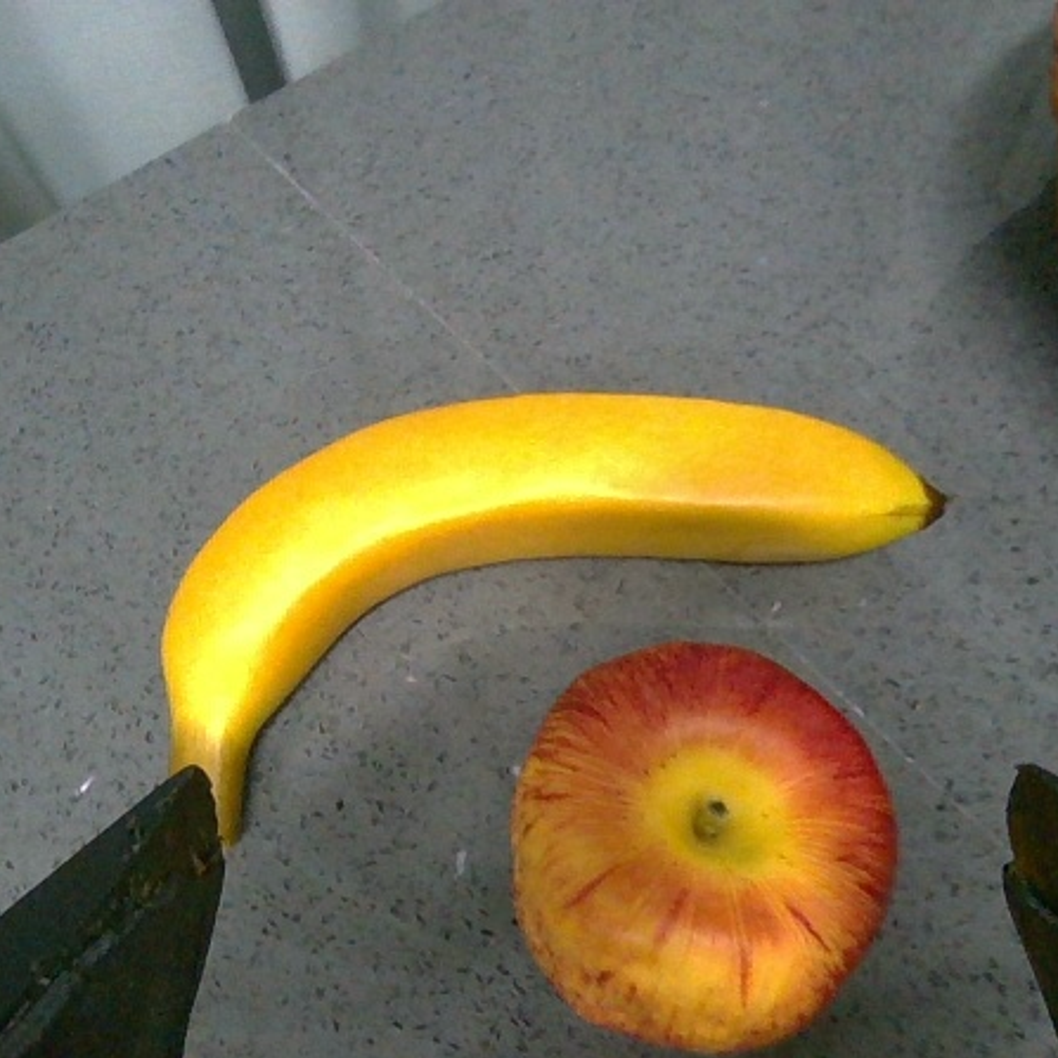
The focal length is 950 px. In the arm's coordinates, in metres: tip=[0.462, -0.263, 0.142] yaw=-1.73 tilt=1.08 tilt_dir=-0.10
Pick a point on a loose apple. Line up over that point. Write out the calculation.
Loose apple: pixel (706, 846)
Where the gripper would land: (596, 894)
Error right in the picture ≈ 0.018 m
Error up in the picture ≈ 0.008 m
Picture right, in the arm's axes = (cos(yaw), sin(yaw)) = (cos(-1.73), sin(-1.73)) = (-0.159, -0.987)
Picture up, in the arm's axes = (-sin(yaw), cos(yaw)) = (0.987, -0.159)
Move = error right × picture right + error up × picture up = 0.018 × (-0.159, -0.987) + 0.008 × (0.987, -0.159) = (0.005, -0.019) m
New position = tip + move = (0.462, -0.263) + (0.005, -0.019) = (0.467, -0.282) m
Distance to move = √(0.005² + (-0.019)²) = 0.01965 m
Lined up before the move (within 0.02 m)? 0.01965 < 0.02, so yes
